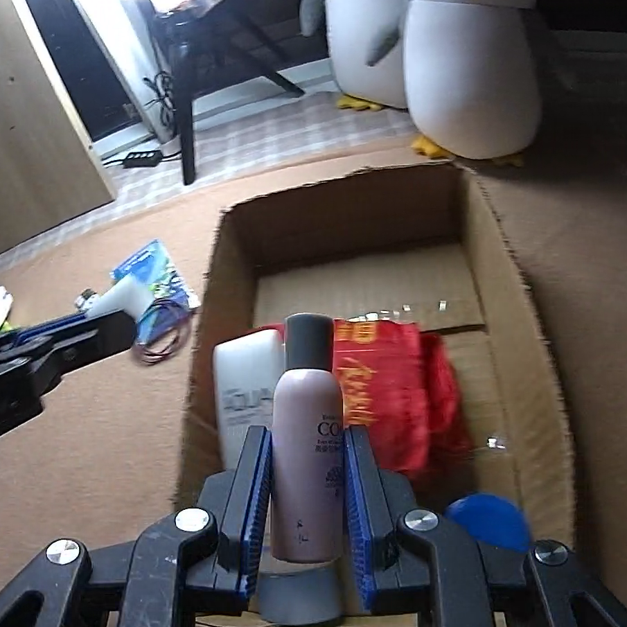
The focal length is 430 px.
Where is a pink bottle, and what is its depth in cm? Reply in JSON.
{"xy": [307, 437], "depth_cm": 11.1}
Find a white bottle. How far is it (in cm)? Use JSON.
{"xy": [245, 389], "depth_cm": 20.2}
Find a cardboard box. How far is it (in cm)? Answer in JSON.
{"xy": [512, 292], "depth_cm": 20.5}
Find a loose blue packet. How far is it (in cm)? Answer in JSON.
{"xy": [152, 264], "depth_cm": 37.4}
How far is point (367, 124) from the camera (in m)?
0.420
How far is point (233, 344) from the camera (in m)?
0.215
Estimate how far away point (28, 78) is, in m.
0.354
